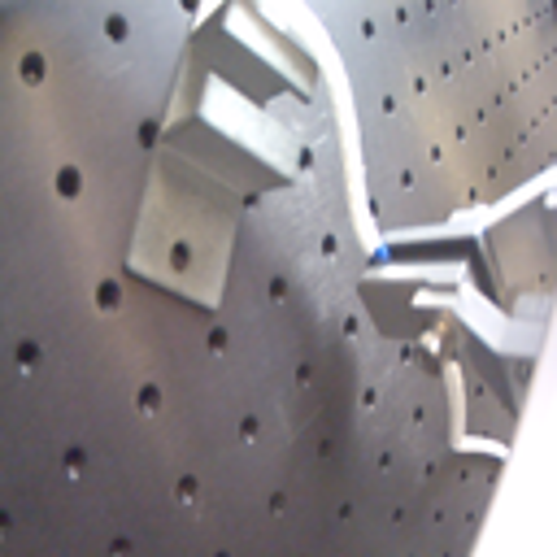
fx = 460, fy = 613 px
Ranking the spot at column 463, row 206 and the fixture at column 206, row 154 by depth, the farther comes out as the spot at column 463, row 206.
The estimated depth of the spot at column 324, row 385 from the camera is 0.16m.
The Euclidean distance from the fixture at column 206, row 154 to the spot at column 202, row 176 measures 0.01m.
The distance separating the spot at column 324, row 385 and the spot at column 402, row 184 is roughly 0.07m.
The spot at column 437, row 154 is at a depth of 0.20m.
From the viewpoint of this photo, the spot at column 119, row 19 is 0.11m away.
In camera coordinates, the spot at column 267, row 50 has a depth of 0.11m.
